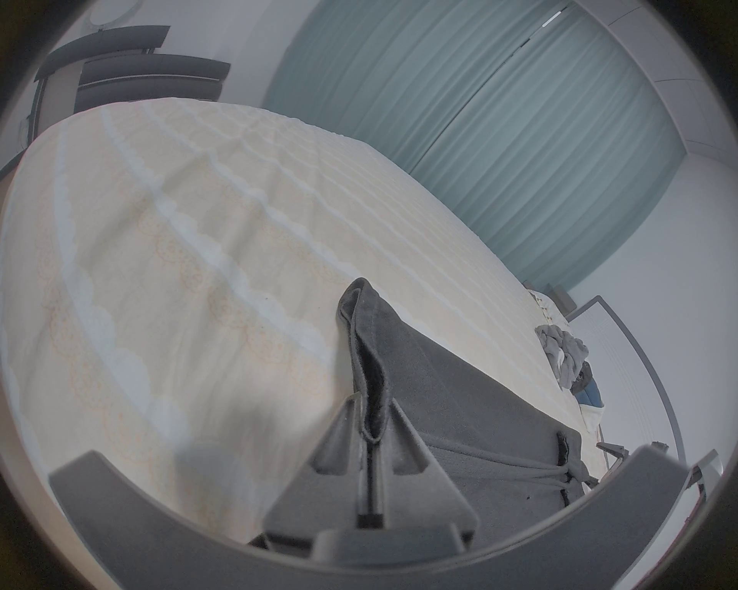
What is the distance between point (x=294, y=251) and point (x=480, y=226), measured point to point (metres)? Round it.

It's about 1.57 m.

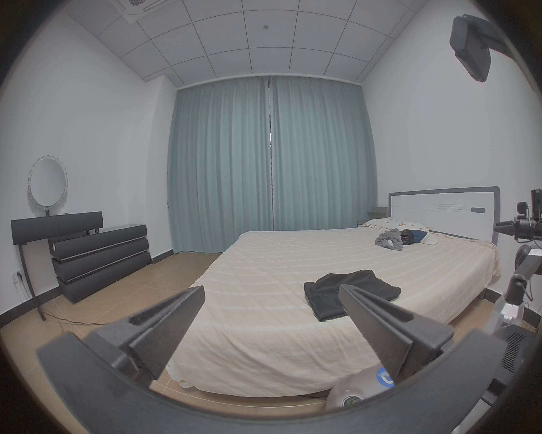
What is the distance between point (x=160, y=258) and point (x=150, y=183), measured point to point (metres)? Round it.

It's about 1.08 m.

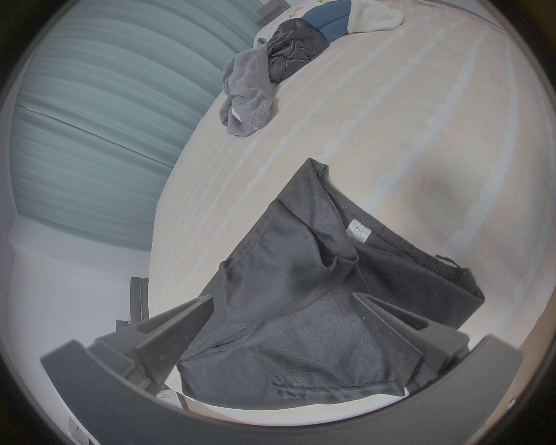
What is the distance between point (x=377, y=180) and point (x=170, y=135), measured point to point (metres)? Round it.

It's about 1.60 m.

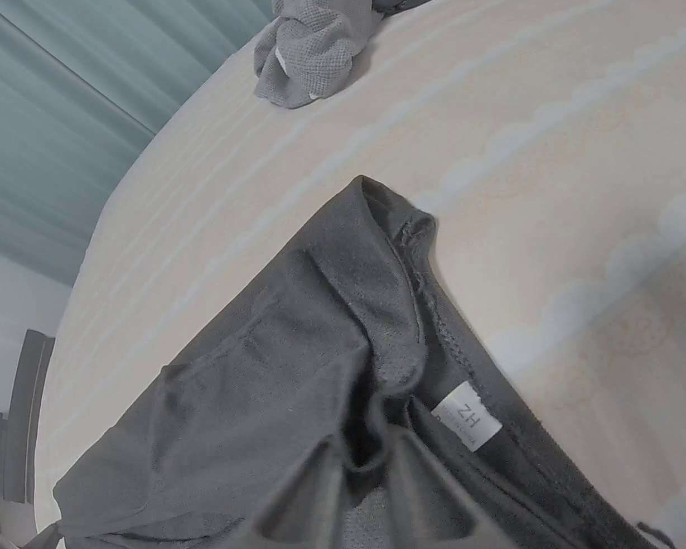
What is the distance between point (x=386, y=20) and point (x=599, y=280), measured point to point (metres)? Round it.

It's about 0.34 m.

